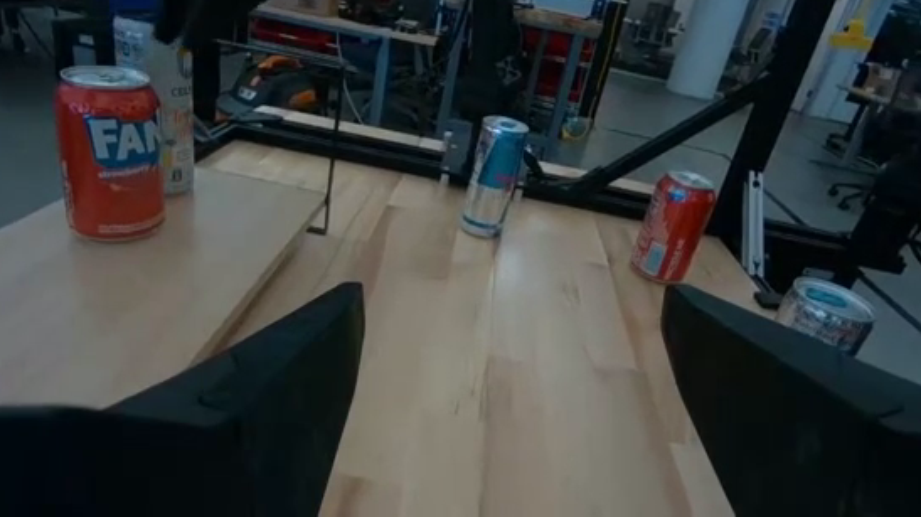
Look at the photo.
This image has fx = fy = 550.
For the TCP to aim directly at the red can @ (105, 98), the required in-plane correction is 10 inches left and 0 inches up.
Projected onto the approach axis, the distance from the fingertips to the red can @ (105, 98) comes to 11 inches.
